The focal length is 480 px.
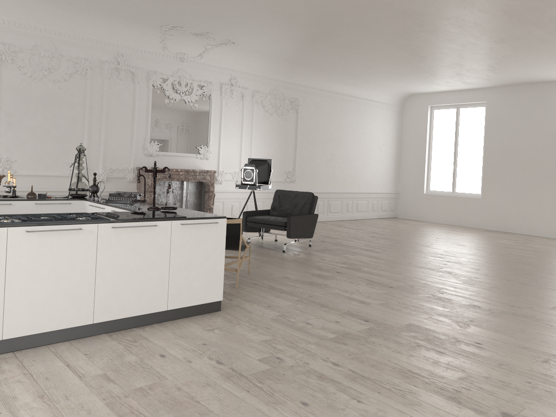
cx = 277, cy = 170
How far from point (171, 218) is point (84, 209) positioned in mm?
1961

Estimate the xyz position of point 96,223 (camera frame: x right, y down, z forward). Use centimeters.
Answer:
(-140, 41, 369)

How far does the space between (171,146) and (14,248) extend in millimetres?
6440

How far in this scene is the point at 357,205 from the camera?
44.8 ft

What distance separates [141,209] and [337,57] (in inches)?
273

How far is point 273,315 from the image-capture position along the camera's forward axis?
4.42m

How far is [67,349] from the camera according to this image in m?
3.40

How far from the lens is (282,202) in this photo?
8.65 meters

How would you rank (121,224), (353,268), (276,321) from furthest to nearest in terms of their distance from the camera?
1. (353,268)
2. (276,321)
3. (121,224)

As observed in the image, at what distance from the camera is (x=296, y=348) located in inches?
144

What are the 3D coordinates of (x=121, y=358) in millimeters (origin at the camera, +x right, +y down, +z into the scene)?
(-1075, 1294, 3294)

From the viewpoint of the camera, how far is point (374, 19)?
7711mm

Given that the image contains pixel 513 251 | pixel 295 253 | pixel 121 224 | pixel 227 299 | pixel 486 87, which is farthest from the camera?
pixel 486 87

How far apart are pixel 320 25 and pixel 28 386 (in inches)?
270

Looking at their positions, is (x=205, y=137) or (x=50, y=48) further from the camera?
(x=205, y=137)

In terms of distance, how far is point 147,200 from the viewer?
8842 mm

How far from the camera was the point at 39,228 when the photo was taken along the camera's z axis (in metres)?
3.39

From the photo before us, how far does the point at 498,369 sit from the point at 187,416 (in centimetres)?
224

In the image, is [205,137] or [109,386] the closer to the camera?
[109,386]

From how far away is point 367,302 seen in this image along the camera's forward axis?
5028 mm

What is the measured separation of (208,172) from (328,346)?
251 inches

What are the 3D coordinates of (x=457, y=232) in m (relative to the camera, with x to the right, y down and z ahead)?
(4.44, 1.54, 11.88)

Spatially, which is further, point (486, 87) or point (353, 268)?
point (486, 87)
